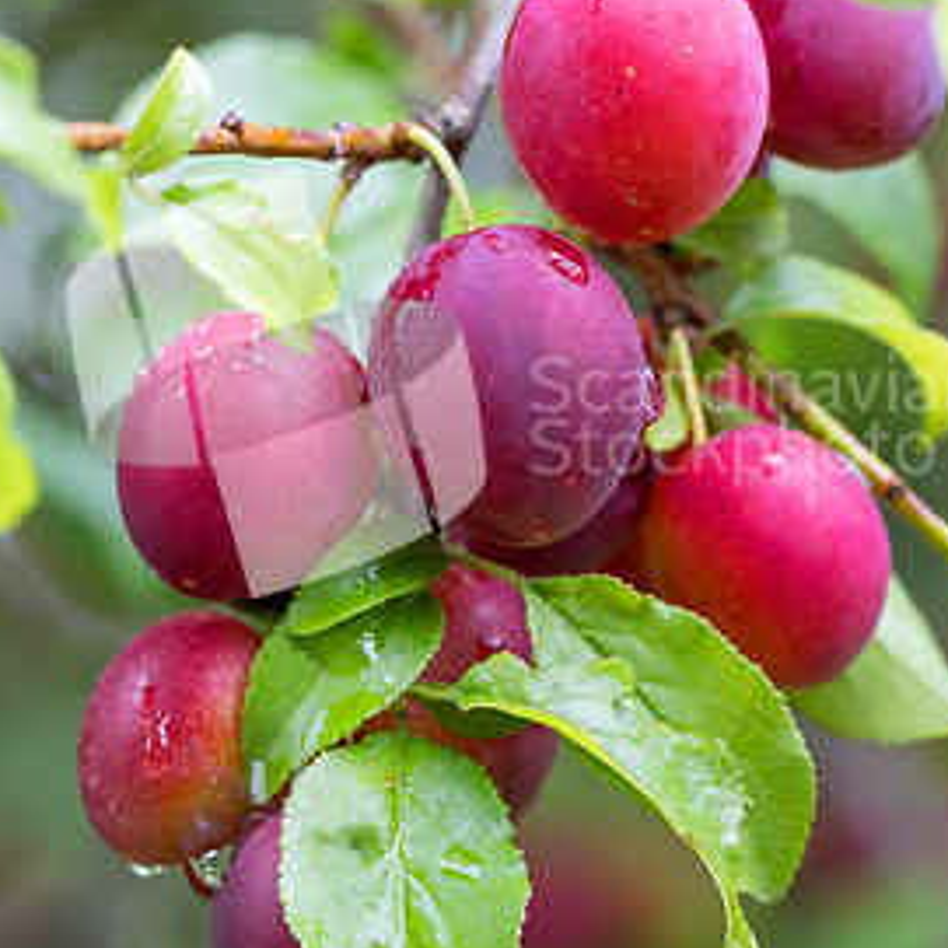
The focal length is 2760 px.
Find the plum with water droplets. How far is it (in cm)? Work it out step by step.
Pixel: (508, 383)
Endpoints: (477, 232), (540, 543)
Size in pixels = sqrt((540 - 477)**2 + (543 - 232)**2) = 317 px
Physical size ~ 3.7 cm
Depth = focal length * physical size / size in pixels = 2760 * 3.7 / 317 = 32.2 cm
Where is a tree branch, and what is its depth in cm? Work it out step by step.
Pixel: (278, 141)
Endpoints: (68, 134), (425, 148)
Size in pixels = sqrt((425 - 68)**2 + (148 - 134)**2) = 357 px
Physical size ~ 4.3 cm
Depth = focal length * physical size / size in pixels = 2760 * 4.3 / 357 = 33.2 cm
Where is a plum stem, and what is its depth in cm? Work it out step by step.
Pixel: (690, 386)
Endpoints: (676, 327), (701, 446)
Size in pixels = sqrt((701 - 676)**2 + (446 - 327)**2) = 122 px
Physical size ~ 1.6 cm
Depth = focal length * physical size / size in pixels = 2760 * 1.6 / 122 = 36.2 cm
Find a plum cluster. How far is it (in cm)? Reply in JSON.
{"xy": [508, 418], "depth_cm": 31.7}
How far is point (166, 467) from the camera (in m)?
0.329
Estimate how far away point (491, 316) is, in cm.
31.6
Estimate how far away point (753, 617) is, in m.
0.349
